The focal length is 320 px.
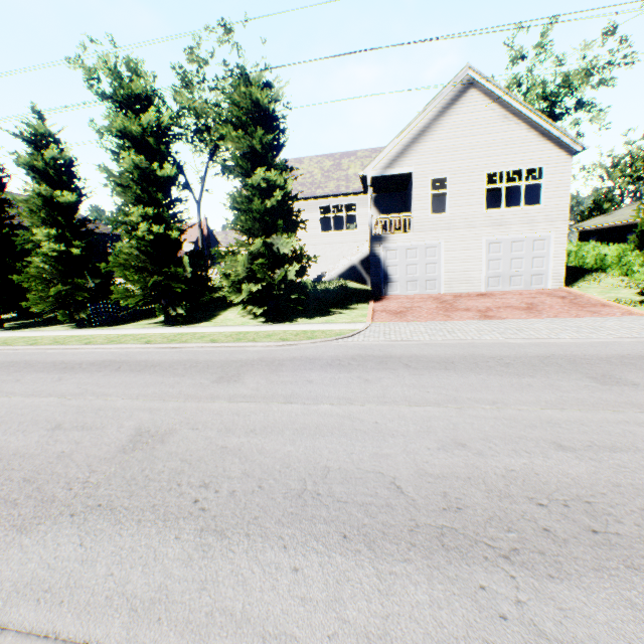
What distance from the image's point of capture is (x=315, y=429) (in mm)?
5117

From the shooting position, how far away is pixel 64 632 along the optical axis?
241 cm

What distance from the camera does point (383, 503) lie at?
347cm

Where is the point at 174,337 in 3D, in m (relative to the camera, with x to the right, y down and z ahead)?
(-5.79, 0.61, 12.64)

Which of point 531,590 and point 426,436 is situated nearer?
point 531,590

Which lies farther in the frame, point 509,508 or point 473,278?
point 473,278

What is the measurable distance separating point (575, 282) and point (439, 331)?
46.3 feet

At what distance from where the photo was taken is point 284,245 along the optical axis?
544 inches

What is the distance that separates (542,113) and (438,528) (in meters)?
39.4

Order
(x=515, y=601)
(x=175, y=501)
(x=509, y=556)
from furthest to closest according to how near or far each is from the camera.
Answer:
1. (x=175, y=501)
2. (x=509, y=556)
3. (x=515, y=601)

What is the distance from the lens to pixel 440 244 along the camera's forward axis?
711 inches

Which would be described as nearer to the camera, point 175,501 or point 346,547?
point 346,547

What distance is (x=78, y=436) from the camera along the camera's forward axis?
5.36 meters

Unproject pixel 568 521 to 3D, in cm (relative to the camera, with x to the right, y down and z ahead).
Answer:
(237, 192, 310)

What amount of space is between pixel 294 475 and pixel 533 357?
22.3 ft

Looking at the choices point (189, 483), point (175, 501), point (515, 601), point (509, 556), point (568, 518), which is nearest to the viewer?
point (515, 601)

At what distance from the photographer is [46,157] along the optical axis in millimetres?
15805

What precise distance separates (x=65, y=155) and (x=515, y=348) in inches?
844

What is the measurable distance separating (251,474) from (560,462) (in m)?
3.85

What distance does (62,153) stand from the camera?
1582cm

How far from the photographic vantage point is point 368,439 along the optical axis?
473 centimetres

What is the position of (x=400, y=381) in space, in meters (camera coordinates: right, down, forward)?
(1.68, 1.27, 6.83)

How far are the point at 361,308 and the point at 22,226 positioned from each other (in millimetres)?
38152
